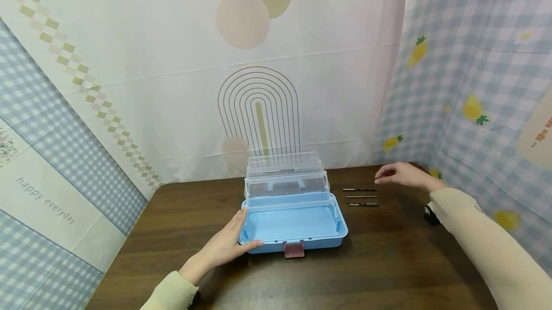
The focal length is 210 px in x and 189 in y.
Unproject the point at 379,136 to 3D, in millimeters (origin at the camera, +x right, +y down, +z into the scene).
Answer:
(358, -72, 701)

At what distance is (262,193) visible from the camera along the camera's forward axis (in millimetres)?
712

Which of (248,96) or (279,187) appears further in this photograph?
(279,187)

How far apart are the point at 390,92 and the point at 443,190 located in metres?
0.32

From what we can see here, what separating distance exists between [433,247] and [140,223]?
82.9 cm

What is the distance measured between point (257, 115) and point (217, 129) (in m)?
0.14

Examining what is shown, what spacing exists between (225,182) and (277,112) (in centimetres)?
36.4

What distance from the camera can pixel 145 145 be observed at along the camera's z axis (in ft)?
2.22

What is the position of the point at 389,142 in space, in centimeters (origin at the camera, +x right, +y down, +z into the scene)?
(40.4, -5.1, 72.2)

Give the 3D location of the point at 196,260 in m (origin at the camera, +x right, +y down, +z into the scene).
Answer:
(-0.163, 0.241, 0.427)

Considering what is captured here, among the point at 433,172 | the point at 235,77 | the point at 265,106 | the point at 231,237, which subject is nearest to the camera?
the point at 231,237

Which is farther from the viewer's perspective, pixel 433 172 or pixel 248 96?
pixel 433 172

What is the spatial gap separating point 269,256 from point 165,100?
0.56 metres

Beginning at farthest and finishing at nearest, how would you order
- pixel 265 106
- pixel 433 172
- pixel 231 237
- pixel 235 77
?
pixel 433 172 → pixel 265 106 → pixel 235 77 → pixel 231 237

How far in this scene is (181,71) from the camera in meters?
0.55

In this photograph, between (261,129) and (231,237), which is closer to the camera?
(231,237)

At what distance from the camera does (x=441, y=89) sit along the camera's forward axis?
0.61 m

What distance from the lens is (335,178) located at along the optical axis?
2.502ft

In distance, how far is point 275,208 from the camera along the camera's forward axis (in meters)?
0.63

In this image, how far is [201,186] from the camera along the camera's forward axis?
77.8 centimetres

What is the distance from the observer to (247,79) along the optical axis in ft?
1.92

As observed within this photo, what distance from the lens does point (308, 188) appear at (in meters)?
0.72

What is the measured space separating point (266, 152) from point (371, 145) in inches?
14.70
